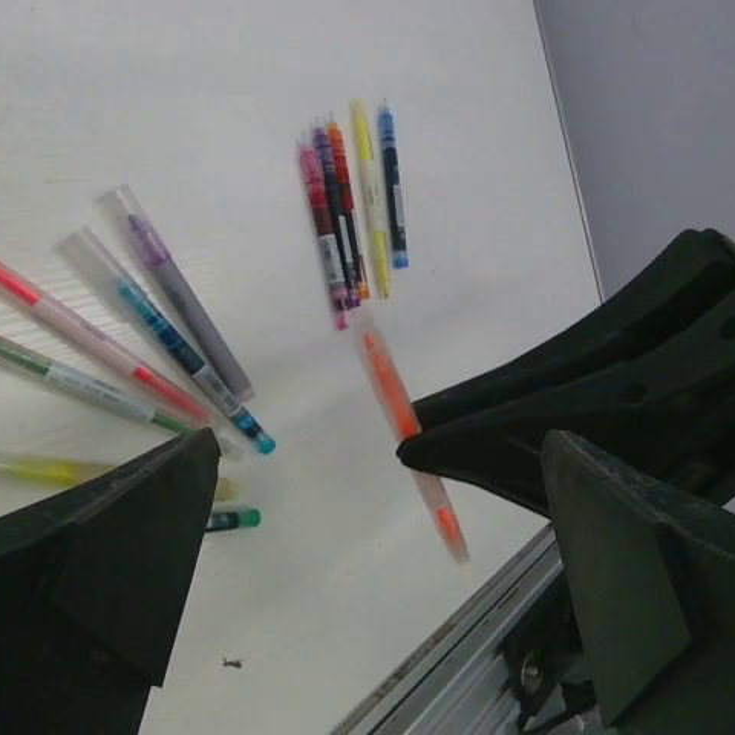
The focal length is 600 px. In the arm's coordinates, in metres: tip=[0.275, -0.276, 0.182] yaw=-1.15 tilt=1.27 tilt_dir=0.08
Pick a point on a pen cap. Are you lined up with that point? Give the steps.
Pen cap: pixel (120, 205)
Where the gripper would land if it went straight down: (105, 473)
Error right in the image ≈ -0.009 m (measured parallel to the ground, though from here the point appears right of the landing spot)
Error up in the image ≈ 0.124 m
Image right, in the arm's axes = (cos(yaw), sin(yaw)) = (cos(-1.15), sin(-1.15)) = (0.408, -0.913)
Image up, in the arm's axes = (-sin(yaw), cos(yaw)) = (0.913, 0.408)
Move = error right × image right + error up × image up = -0.009 × (0.408, -0.913) + 0.124 × (0.913, 0.408) = (0.110, 0.059) m
New position = tip + move = (0.275, -0.276) + (0.110, 0.059) = (0.385, -0.217) m
Distance to move = √(0.110² + 0.059²) = 0.125 m
Lined up (within 0.02 m)? 0.125 ≥ 0.02, so no
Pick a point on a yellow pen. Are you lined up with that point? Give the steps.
Yellow pen: pixel (365, 153)
Where the gripper would land if it went straight down: (105, 473)
Error right in the image ≈ 0.142 m
Error up in the image ≈ 0.221 m
Image right, in the arm's axes = (cos(yaw), sin(yaw)) = (cos(-1.15), sin(-1.15)) = (0.408, -0.913)
Image up, in the arm's axes = (-sin(yaw), cos(yaw)) = (0.913, 0.408)
Move = error right × image right + error up × image up = 0.142 × (0.408, -0.913) + 0.221 × (0.913, 0.408) = (0.260, -0.039) m
New position = tip + move = (0.275, -0.276) + (0.260, -0.039) = (0.535, -0.315) m
Distance to move = √(0.260² + (-0.039)²) = 0.263 m
Lined up (within 0.02 m)? 0.263 ≥ 0.02, so no
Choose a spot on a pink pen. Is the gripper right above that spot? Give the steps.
Pink pen: pixel (308, 156)
Where the gripper would land if it went straight down: (105, 473)
Error right in the image ≈ 0.095 m
Error up in the image ≈ 0.197 m
Image right, in the arm's axes = (cos(yaw), sin(yaw)) = (cos(-1.15), sin(-1.15)) = (0.408, -0.913)
Image up, in the arm's axes = (-sin(yaw), cos(yaw)) = (0.913, 0.408)
Move = error right × image right + error up × image up = 0.095 × (0.408, -0.913) + 0.197 × (0.913, 0.408) = (0.219, -0.006) m
New position = tip + move = (0.275, -0.276) + (0.219, -0.006) = (0.494, -0.282) m
Distance to move = √(0.219² + (-0.006)²) = 0.219 m
Lined up (within 0.02 m)? 0.219 ≥ 0.02, so no
